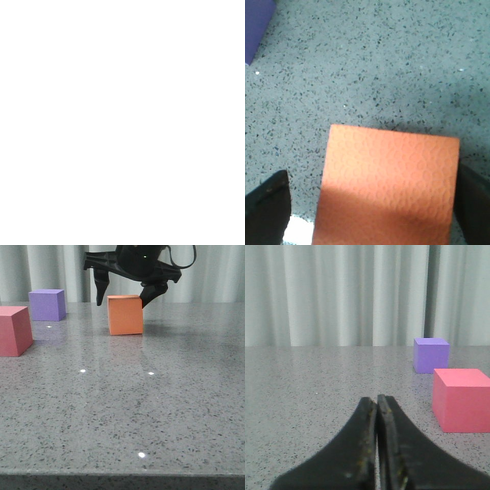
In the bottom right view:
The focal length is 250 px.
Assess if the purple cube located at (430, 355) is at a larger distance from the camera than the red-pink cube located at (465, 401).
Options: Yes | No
Yes
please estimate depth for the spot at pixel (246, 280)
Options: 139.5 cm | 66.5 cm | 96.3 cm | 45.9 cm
66.5 cm
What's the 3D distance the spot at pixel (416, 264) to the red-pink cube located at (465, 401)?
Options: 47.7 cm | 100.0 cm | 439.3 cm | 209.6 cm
47.7 cm
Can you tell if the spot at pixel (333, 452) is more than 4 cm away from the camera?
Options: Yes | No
Yes
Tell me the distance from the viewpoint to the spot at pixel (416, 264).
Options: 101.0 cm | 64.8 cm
64.8 cm
